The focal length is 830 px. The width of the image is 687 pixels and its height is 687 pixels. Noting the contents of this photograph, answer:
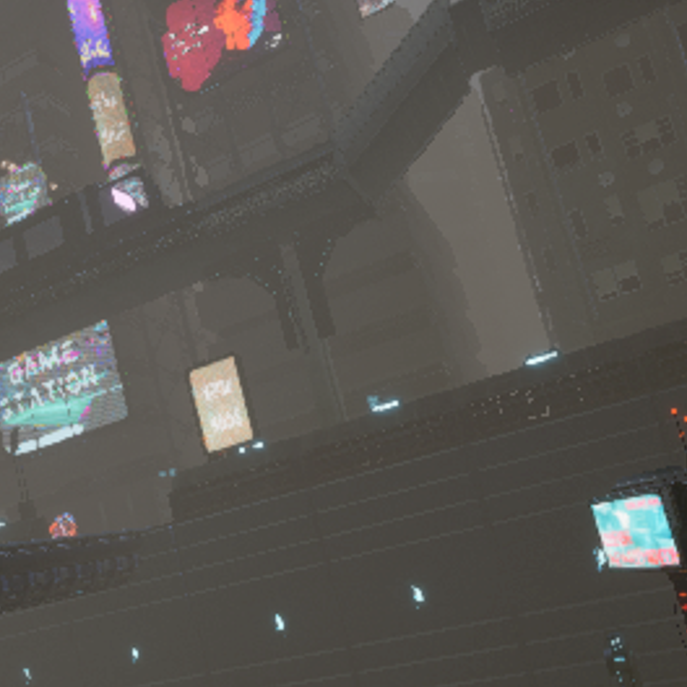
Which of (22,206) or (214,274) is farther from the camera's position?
(22,206)

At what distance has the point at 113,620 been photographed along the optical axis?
1279 inches

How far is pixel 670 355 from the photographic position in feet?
94.3

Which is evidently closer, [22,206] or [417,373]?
[417,373]

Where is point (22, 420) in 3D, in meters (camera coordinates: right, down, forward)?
(-19.43, 4.65, 47.59)

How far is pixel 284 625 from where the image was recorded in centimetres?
3063

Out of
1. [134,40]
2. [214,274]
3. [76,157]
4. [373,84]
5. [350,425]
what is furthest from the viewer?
[134,40]

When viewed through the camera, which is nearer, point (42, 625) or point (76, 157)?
point (42, 625)

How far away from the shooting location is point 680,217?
40070 millimetres

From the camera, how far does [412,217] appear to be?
154 feet

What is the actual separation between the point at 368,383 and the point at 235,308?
26.9 ft

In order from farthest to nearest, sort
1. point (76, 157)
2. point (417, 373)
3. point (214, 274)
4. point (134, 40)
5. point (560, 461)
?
point (134, 40) > point (76, 157) > point (417, 373) > point (214, 274) > point (560, 461)

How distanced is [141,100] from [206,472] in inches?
1603

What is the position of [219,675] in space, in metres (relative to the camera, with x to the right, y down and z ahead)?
(-4.90, 13.04, 30.84)

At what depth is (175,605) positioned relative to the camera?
31.8 m

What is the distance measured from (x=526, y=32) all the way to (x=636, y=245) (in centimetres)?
1050

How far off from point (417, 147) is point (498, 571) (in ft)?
59.2

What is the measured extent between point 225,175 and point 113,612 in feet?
83.7

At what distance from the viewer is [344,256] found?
43481 millimetres

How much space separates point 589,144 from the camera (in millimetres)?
40158

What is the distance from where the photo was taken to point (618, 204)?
129ft

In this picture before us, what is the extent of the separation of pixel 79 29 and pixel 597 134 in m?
34.7

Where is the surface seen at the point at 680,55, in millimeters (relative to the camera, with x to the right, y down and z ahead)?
(13543, -11555, 39137)
